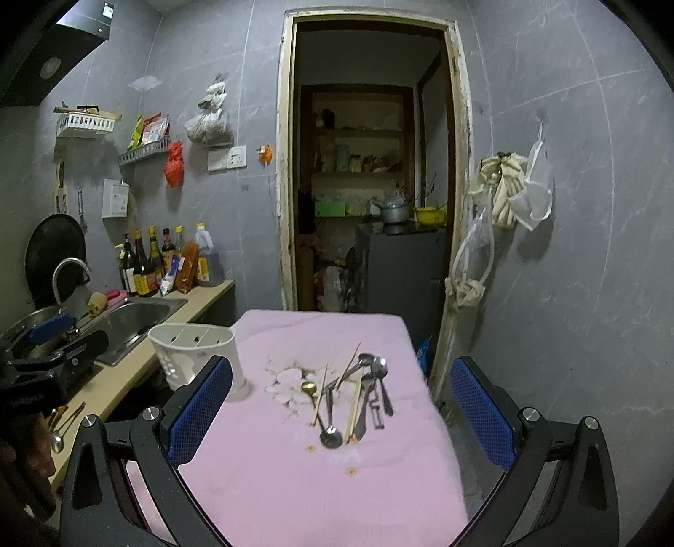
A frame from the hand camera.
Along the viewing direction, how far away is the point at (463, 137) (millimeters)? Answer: 821 mm.
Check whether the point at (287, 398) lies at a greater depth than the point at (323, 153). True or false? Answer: False.
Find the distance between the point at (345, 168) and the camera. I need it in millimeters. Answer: 2047 mm.
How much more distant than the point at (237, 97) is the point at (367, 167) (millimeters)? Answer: 1284 mm.
